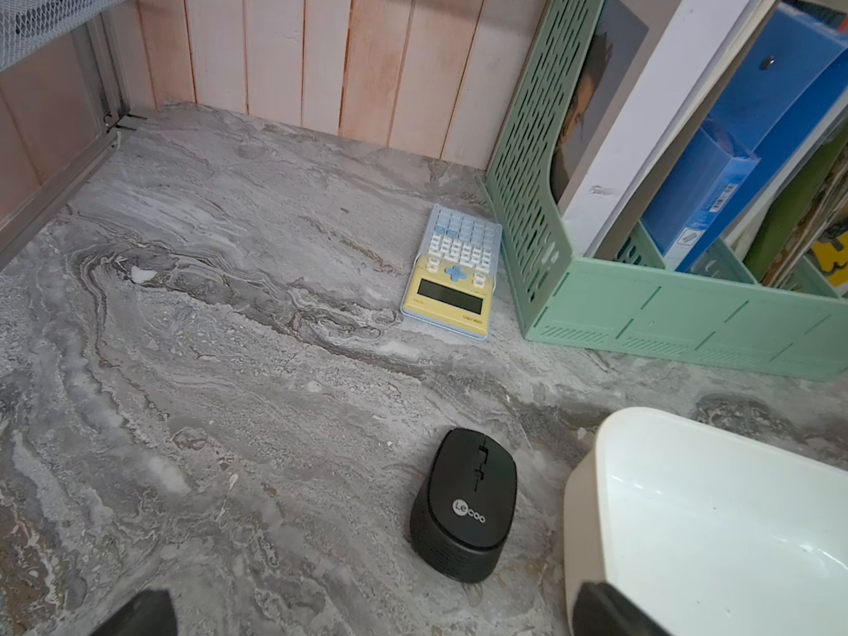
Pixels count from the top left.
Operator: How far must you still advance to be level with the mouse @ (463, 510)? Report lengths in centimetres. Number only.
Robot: 12.4
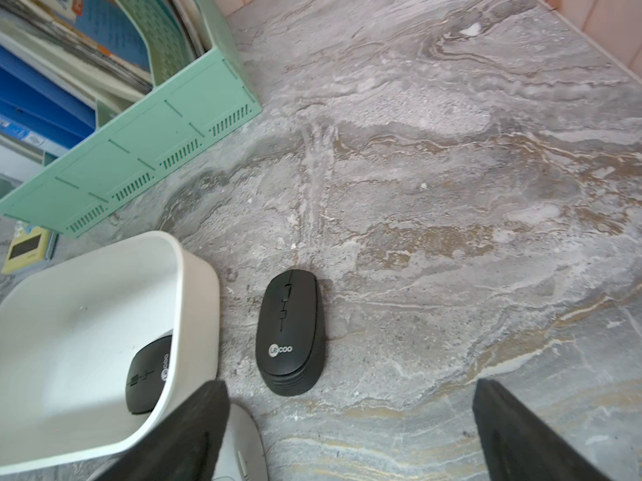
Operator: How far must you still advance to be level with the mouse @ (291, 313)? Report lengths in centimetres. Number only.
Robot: 12.9
